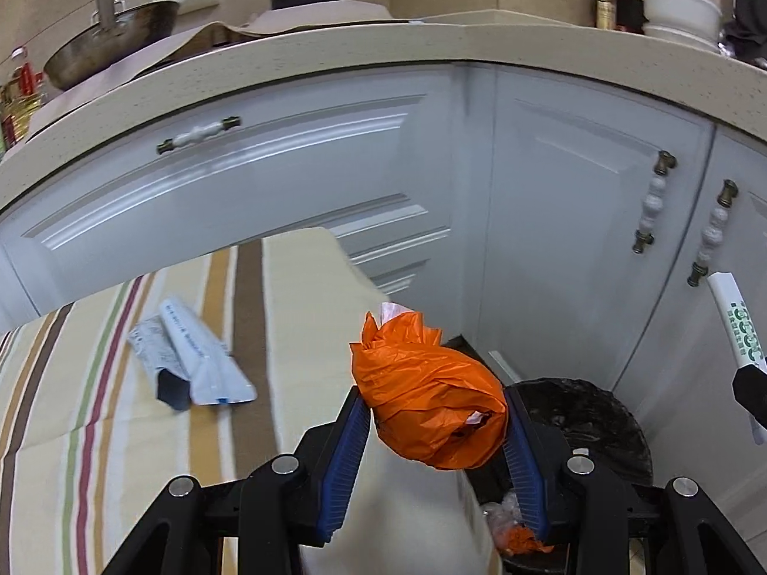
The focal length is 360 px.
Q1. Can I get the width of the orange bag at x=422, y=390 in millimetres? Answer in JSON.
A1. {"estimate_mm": 37}

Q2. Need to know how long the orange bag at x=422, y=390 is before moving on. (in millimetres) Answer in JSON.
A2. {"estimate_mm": 53}

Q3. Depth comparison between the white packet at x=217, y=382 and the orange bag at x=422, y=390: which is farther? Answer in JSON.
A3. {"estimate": "white packet"}

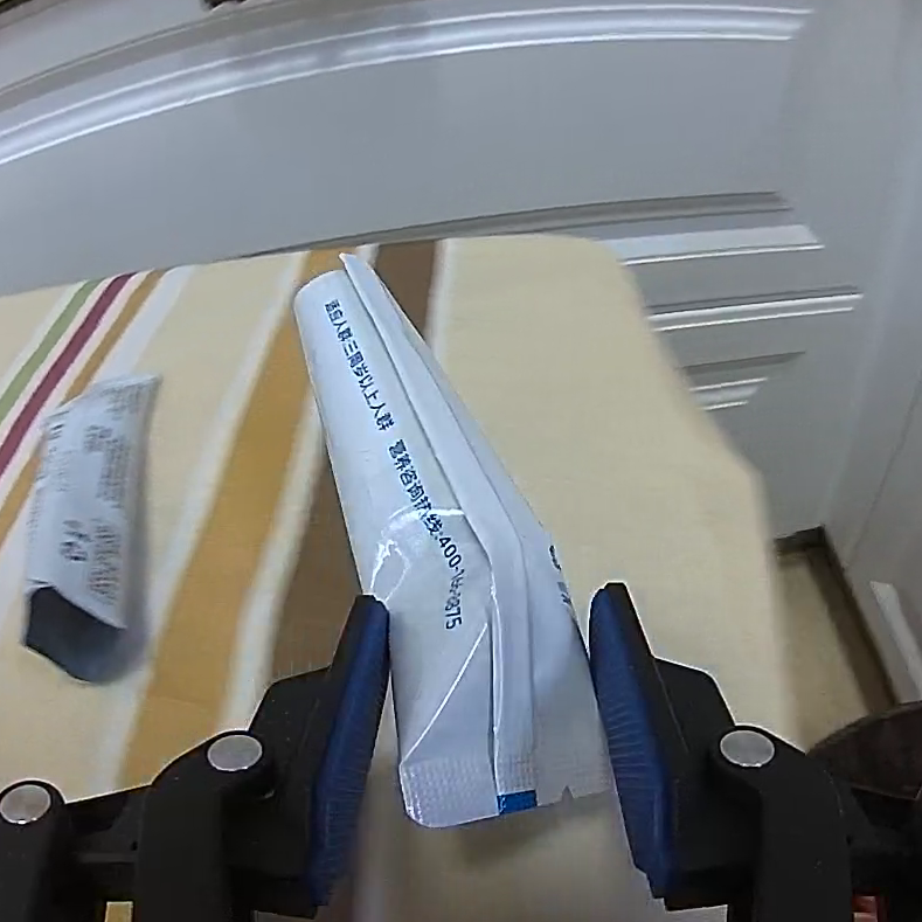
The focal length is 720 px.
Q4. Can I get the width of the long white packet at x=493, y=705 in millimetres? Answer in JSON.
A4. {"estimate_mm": 33}

